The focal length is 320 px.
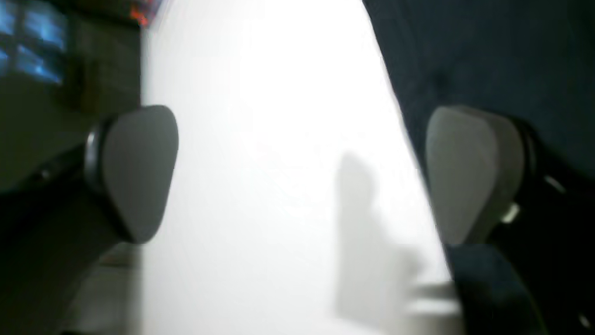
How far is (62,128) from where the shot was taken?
5.392ft

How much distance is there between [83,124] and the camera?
1695 mm

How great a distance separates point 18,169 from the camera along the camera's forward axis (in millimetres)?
1485

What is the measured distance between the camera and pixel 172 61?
483 mm

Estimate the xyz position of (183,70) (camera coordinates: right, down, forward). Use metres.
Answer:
(-0.156, -0.134, 0.440)

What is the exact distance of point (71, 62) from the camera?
181.9cm

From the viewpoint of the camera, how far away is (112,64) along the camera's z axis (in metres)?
1.874

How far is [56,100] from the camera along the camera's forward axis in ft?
5.529

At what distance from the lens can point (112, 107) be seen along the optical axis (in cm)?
175.1

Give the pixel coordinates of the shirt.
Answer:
(515,32)

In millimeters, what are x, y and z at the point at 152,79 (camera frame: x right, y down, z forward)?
(-254, -154, 563)
